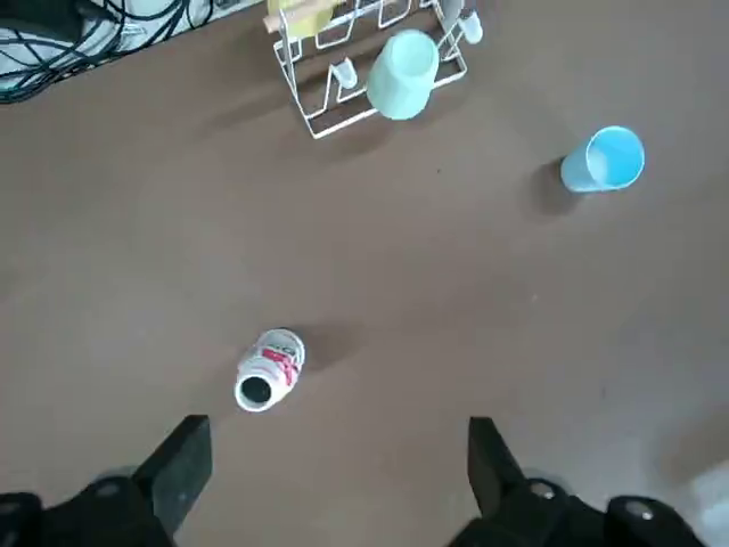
Counting only the direction the gripper points, the white bottle is ahead of the jaw tips by 0.252 m.
In the photo, the white bottle is found to the left of the gripper.
